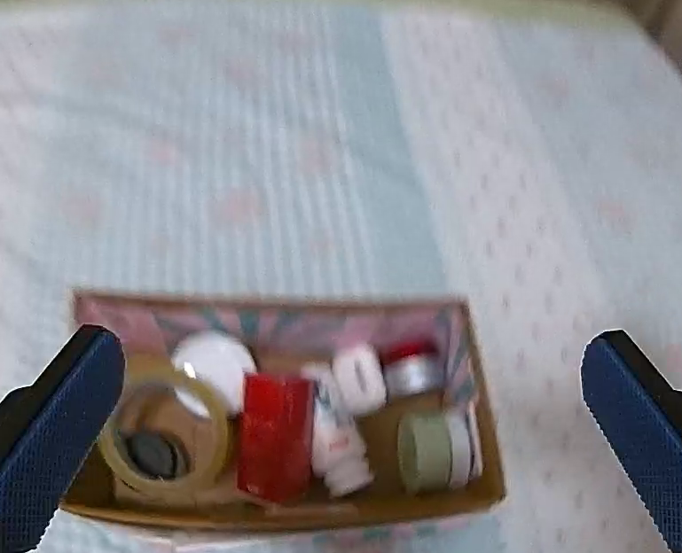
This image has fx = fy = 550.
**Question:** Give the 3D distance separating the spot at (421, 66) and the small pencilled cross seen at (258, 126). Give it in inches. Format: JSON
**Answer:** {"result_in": null}

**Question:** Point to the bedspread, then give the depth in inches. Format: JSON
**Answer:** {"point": [267, 167], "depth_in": 21.8}

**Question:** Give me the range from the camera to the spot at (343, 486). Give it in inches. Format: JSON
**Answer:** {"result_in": 15.3}

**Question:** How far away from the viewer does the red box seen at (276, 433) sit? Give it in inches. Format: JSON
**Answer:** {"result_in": 14.4}

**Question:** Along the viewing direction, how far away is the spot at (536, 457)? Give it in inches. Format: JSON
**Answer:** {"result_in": 17.0}

